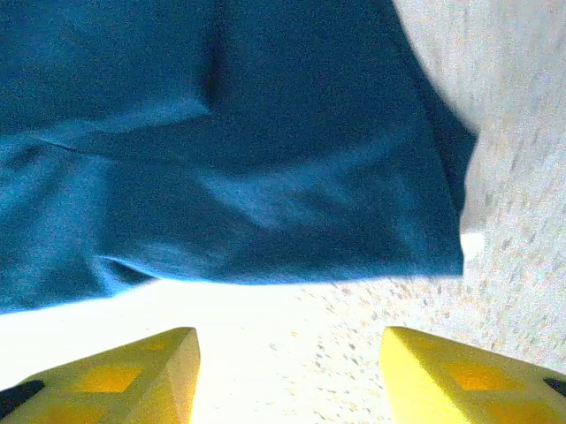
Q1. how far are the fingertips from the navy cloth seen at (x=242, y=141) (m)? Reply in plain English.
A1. The gap is 0.095m.

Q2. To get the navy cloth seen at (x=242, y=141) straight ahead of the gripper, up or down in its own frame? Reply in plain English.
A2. Go up.

